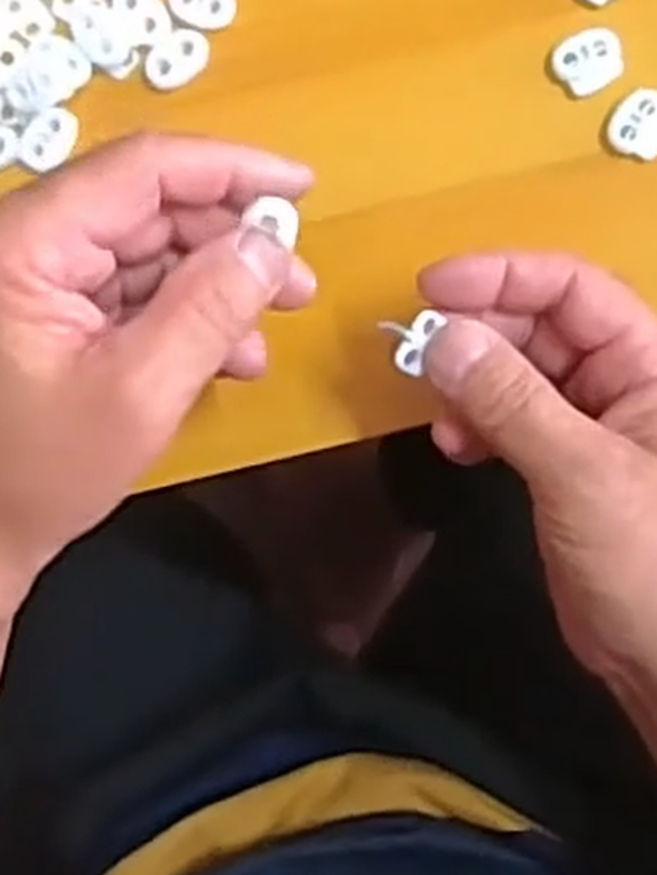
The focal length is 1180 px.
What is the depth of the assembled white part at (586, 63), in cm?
38.8
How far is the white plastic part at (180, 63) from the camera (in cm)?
39.9
